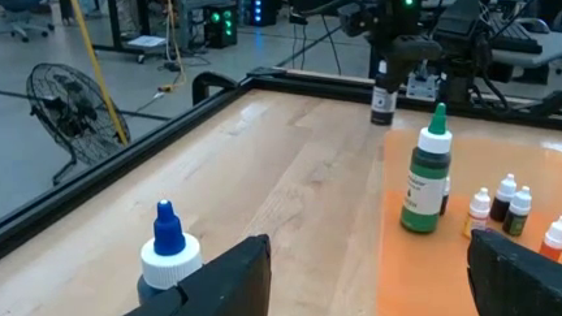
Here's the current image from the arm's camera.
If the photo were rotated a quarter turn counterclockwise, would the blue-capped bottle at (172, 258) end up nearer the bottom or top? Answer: Bottom
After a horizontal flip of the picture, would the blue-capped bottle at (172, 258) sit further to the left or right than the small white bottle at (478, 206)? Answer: Right
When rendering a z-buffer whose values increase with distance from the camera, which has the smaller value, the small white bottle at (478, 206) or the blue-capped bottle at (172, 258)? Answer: The blue-capped bottle
